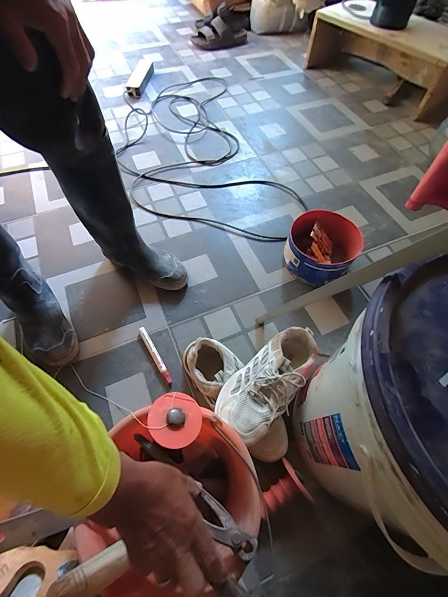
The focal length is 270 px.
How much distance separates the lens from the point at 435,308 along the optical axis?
0.873 ft

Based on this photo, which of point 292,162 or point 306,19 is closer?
point 292,162

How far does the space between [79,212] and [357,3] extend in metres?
1.798

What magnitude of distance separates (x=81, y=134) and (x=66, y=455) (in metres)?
0.432

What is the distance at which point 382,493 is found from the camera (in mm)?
237

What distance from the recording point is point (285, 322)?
665 millimetres

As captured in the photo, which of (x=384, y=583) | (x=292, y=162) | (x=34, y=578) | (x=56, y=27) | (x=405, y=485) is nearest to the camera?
(x=405, y=485)

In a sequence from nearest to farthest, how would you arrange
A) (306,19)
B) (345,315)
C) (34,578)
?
(34,578)
(345,315)
(306,19)

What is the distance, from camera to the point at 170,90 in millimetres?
1242

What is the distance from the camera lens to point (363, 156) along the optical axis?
104.9 centimetres

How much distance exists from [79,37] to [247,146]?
81.3 centimetres

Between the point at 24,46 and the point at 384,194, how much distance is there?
3.236 feet

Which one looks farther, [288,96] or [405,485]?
[288,96]

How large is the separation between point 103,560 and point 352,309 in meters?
0.668

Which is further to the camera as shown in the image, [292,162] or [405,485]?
[292,162]

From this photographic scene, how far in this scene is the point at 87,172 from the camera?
47.4cm

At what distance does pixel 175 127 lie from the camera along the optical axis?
1.103m

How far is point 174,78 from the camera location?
1.301m

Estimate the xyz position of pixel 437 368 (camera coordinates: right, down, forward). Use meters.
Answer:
(0.184, 0.061, 0.235)

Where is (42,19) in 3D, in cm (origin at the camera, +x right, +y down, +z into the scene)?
(-19.8, -30.4, 29.7)

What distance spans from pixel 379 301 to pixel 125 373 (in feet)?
1.750

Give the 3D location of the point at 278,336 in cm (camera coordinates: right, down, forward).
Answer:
(11.0, 7.7, 55.2)

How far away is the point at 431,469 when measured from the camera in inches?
7.60
